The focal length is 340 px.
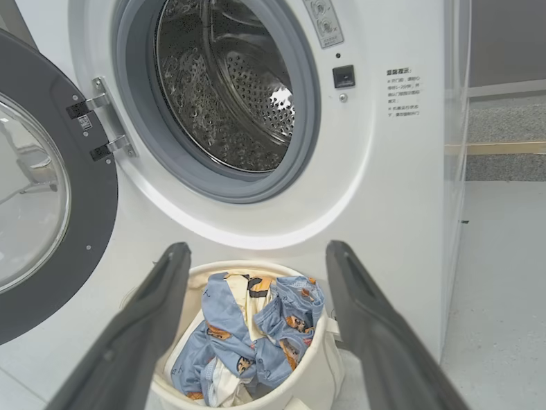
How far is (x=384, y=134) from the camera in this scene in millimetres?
373

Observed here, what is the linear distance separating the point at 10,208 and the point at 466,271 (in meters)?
0.845

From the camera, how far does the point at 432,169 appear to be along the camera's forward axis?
37.2 centimetres

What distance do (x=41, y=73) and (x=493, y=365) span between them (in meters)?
0.831

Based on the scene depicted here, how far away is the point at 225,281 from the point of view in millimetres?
510

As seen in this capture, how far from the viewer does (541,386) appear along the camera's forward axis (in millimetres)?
515

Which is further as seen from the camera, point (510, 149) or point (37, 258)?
point (510, 149)

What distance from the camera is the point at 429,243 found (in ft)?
1.386

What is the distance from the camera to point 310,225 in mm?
518

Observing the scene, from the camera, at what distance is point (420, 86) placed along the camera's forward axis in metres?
0.333

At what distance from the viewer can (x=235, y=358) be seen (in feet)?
1.516

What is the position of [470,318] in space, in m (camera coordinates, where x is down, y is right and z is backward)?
(0.210, 0.363, -0.637)

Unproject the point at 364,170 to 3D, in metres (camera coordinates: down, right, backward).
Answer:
(-0.041, 0.108, -0.410)

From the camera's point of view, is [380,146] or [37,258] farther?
[37,258]

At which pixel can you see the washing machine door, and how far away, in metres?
(93,196), 0.562 metres

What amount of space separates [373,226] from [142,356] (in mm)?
407

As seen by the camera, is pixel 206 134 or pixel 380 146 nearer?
pixel 380 146

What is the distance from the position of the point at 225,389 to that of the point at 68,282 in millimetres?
322
